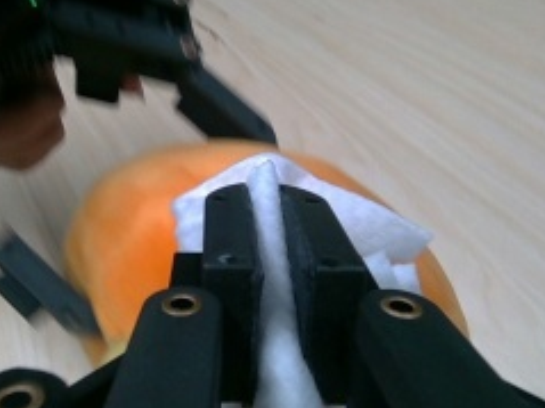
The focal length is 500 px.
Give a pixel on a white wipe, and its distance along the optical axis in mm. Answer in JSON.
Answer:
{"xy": [277, 258], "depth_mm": 97}

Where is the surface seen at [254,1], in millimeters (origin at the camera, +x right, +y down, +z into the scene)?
(-17, -181, 437)

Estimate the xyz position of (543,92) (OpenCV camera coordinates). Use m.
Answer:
(0.170, -0.071, 0.333)

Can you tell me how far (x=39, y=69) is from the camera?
17.1 centimetres

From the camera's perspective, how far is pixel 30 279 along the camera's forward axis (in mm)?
127

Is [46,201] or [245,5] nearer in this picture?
[46,201]

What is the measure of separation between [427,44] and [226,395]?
353 mm

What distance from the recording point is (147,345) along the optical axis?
6.0cm

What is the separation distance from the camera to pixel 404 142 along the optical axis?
1.003 feet

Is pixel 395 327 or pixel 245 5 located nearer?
pixel 395 327

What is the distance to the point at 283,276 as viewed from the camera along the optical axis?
3.70 inches

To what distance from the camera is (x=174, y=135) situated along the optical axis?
0.319m

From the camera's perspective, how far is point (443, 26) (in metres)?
0.392

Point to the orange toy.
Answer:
(121, 224)

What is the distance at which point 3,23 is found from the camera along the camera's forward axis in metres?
0.143

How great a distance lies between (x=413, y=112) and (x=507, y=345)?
15.7 centimetres

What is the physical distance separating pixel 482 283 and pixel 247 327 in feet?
0.633

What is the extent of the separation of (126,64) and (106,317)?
92 mm

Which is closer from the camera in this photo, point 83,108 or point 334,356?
point 334,356
